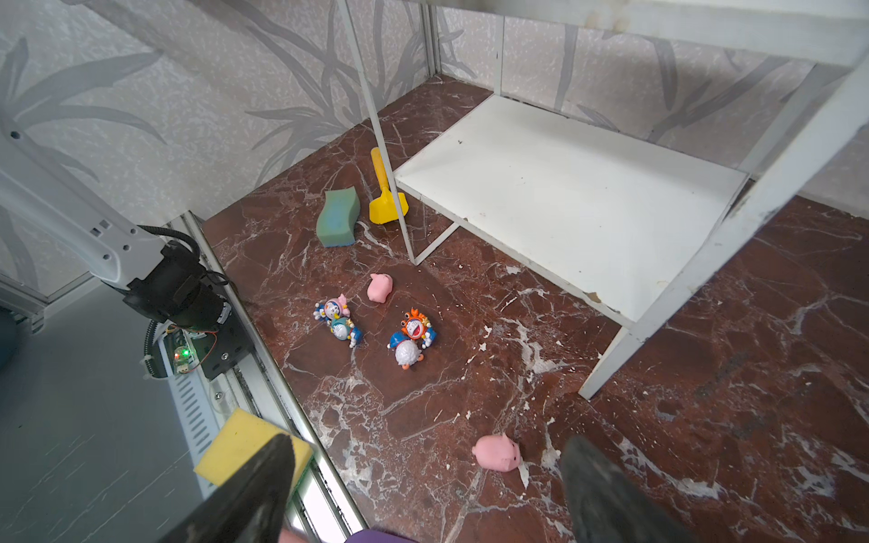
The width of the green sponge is 66 mm.
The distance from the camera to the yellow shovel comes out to 566 mm.
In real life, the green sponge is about 111 mm long.
